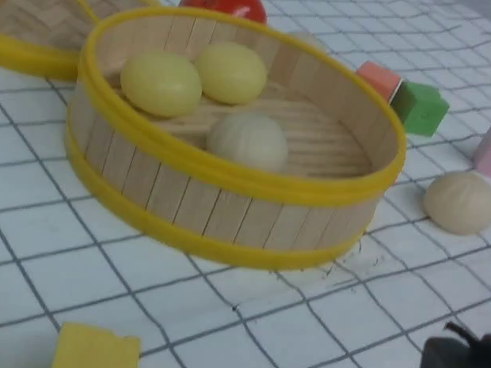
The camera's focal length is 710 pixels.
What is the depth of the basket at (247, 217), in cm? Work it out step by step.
Actual size ≈ 19.5 cm
Edge pixels: (78, 80), (378, 200)
Apparent size = √((378 − 78)² + (200 − 80)²) = 323 px
Distance from the camera = focal length × actual size / apparent size = 710 × 19.5 / 323 = 42.9 cm
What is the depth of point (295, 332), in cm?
39.4
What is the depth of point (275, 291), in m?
0.416
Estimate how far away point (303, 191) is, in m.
0.395
